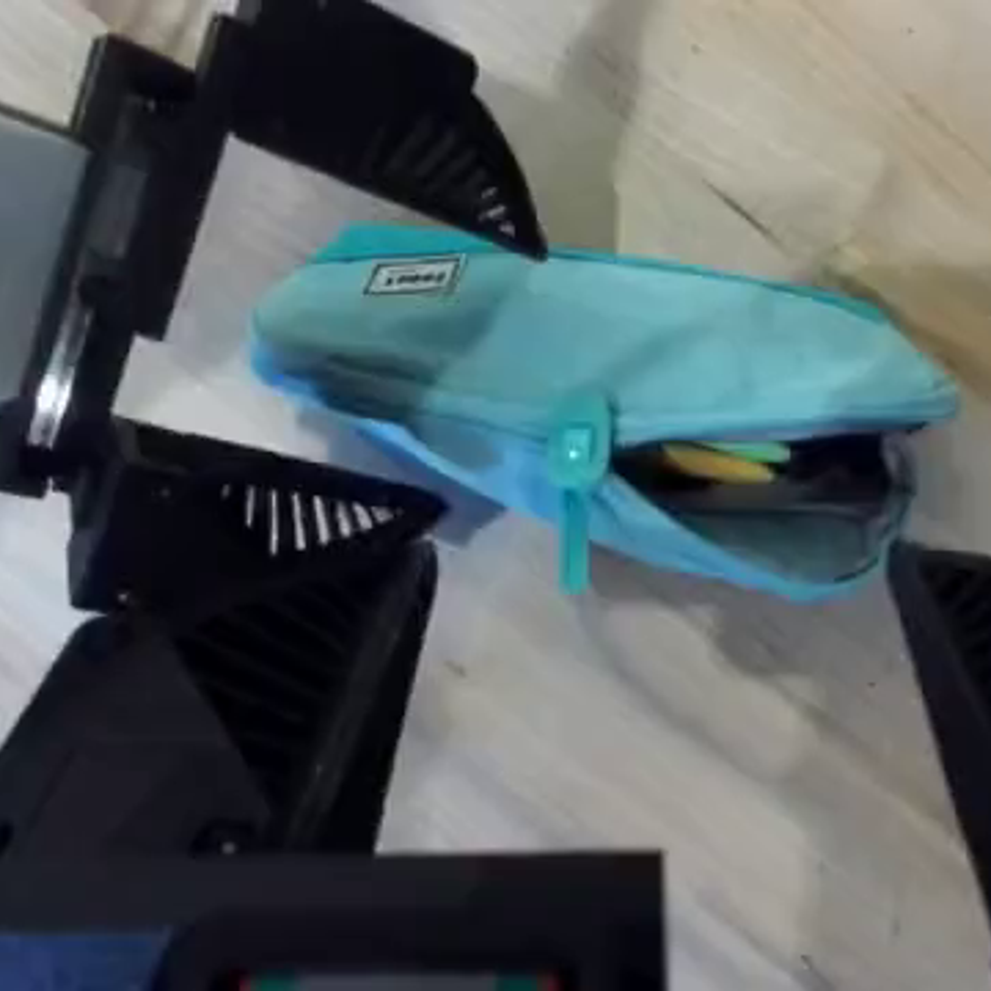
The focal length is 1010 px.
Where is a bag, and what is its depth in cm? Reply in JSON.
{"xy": [576, 373], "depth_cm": 30.2}
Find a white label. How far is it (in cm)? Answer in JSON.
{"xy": [419, 276], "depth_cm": 34.3}
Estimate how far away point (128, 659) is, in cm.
13.7
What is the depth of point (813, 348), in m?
0.299
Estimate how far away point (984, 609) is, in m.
0.153
